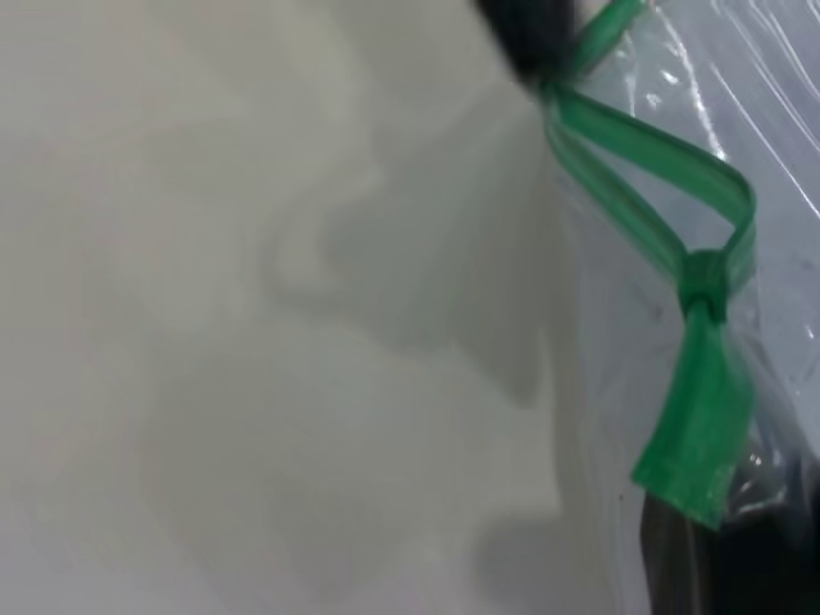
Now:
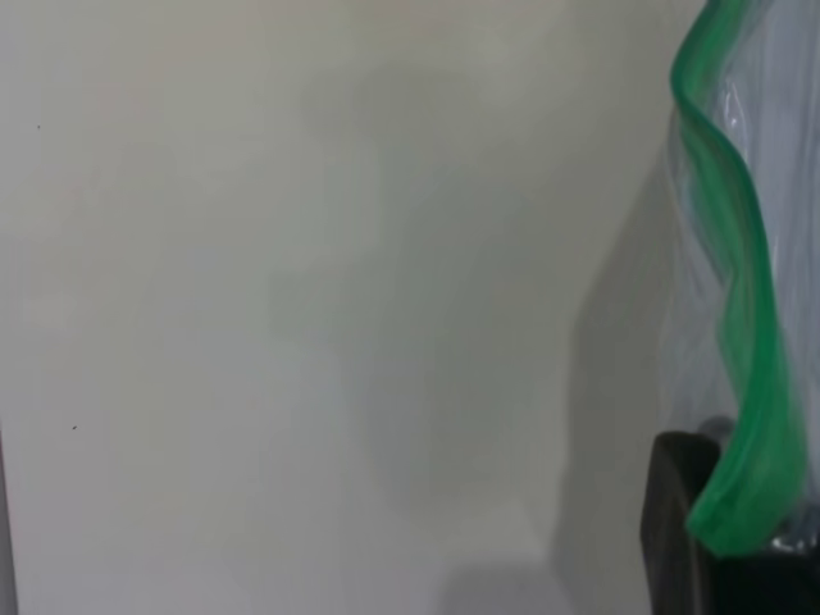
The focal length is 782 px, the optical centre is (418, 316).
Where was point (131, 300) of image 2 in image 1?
out of view
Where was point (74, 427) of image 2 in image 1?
out of view
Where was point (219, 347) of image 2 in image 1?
out of view
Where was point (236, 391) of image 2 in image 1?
out of view
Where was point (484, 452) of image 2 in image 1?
out of view
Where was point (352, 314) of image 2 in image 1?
out of view
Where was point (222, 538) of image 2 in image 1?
out of view
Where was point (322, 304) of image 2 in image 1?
out of view
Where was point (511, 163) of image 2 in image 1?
[319, 567]
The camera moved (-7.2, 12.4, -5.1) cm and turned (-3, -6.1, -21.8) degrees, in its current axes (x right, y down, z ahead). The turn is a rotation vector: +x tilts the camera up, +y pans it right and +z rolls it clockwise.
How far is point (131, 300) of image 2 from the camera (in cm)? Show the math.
Match in image 1: out of view, so can't triangulate
Estimated depth ≈ 33.1 cm
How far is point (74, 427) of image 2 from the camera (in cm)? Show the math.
Match in image 1: out of view, so can't triangulate
Estimated depth ≈ 31.9 cm
